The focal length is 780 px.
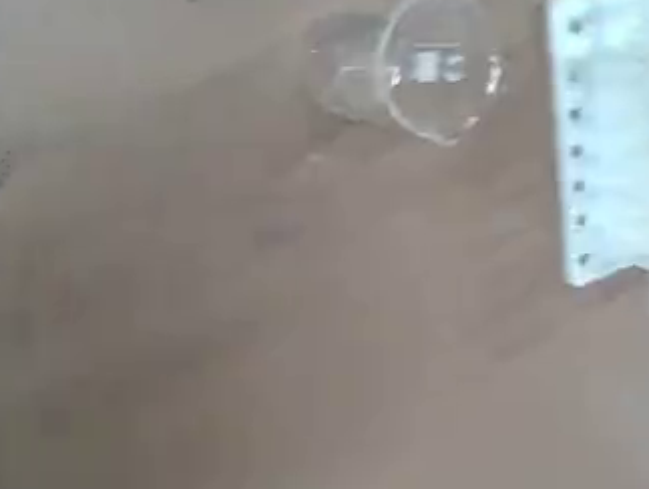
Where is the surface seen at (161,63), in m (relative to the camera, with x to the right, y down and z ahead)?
(-0.093, -0.102, 0.456)

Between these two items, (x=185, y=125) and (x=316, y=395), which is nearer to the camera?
(x=185, y=125)

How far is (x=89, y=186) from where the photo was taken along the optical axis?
45.1 centimetres

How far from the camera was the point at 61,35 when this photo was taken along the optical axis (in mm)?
430

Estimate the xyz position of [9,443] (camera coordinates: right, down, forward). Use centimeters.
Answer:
(-18.9, 11.9, 45.6)

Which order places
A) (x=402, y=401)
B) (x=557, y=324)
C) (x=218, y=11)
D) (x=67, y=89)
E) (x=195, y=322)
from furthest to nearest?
(x=557, y=324) > (x=402, y=401) > (x=195, y=322) > (x=218, y=11) > (x=67, y=89)

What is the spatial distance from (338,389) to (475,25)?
0.262 metres

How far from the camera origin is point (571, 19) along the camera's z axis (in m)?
0.569

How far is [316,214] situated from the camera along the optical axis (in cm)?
51.7

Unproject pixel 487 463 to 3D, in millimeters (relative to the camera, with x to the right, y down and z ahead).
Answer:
(135, 182, 631)

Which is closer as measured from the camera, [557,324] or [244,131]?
[244,131]

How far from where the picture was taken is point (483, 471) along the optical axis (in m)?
0.631

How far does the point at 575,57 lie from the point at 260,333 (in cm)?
30.4

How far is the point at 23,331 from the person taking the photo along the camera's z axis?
448mm

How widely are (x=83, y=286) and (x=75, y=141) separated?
84 millimetres

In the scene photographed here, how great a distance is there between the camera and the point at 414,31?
17.60 inches

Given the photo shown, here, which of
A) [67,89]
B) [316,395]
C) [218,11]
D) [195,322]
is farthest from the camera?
[316,395]

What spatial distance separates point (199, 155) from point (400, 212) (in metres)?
0.149

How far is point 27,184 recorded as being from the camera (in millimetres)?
436

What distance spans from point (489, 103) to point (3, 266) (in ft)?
1.116

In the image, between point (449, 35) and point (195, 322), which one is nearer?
point (449, 35)

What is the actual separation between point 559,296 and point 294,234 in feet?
0.802

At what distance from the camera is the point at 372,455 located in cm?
57.7
